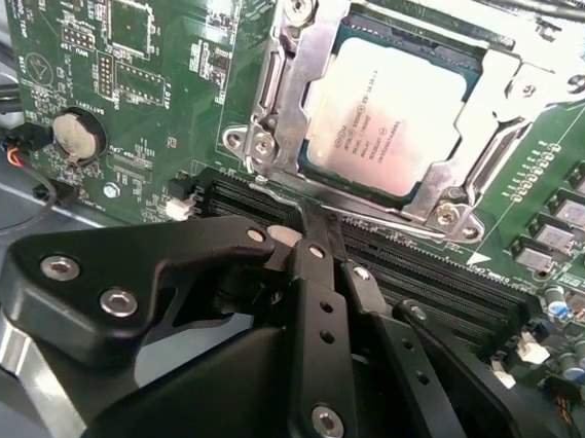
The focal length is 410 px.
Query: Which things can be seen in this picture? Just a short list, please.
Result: Circuit board, processor in a metal bracket, memory slots, coin battery, black gripper
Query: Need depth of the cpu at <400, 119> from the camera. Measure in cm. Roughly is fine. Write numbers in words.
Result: Thirteen centimetres
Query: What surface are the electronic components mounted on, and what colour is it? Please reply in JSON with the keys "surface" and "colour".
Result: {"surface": "circuit board", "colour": "green"}
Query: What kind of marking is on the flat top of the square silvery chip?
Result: Several lines of printed text
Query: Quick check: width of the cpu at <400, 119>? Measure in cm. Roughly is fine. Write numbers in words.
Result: Five centimetres
